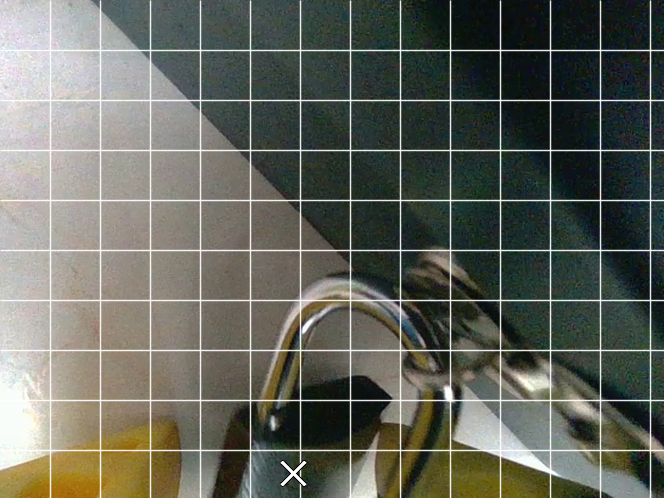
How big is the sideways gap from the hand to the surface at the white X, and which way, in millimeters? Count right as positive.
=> 2
